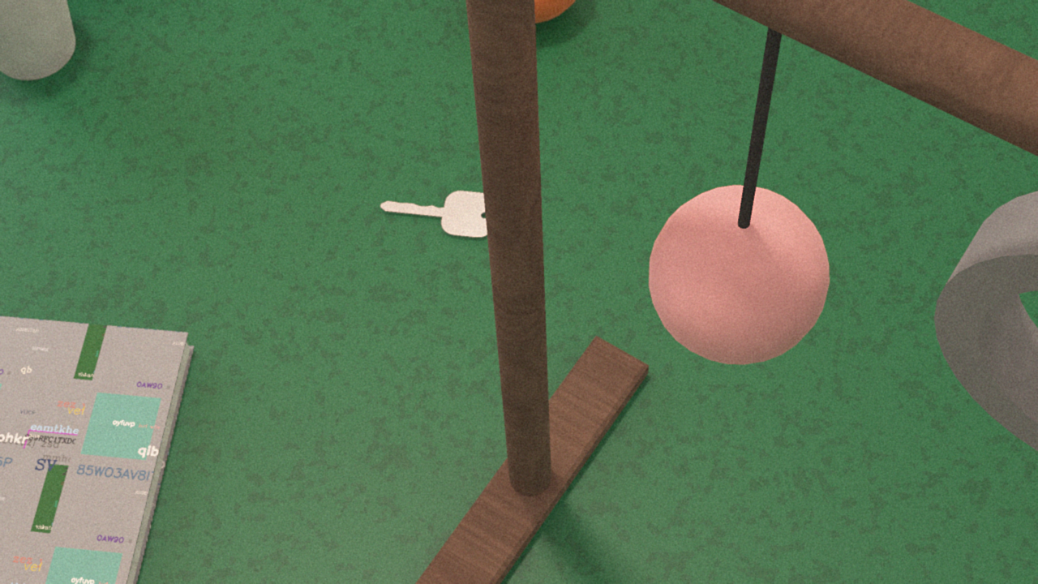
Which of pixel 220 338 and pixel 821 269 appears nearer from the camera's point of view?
pixel 821 269

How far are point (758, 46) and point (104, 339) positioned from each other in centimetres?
38.0

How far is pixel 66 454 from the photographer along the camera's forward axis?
0.763 meters

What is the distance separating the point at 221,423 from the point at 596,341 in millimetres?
185

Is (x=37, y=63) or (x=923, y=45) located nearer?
(x=923, y=45)

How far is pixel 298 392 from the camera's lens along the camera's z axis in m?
0.792

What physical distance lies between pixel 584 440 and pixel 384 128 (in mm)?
216

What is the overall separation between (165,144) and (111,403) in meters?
0.161

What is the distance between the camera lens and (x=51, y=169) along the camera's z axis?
33.99 inches

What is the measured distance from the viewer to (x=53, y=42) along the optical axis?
0.876m

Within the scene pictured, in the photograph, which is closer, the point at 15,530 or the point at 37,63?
the point at 15,530

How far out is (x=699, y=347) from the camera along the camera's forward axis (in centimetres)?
49.2

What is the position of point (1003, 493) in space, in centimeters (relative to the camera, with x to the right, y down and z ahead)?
(22.4, 9.3, 75.4)

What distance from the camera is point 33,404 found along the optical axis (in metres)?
0.777

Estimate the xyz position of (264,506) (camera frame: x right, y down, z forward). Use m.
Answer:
(-0.119, 0.100, 0.763)

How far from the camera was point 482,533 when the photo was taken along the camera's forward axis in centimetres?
74.0

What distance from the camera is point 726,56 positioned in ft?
2.910
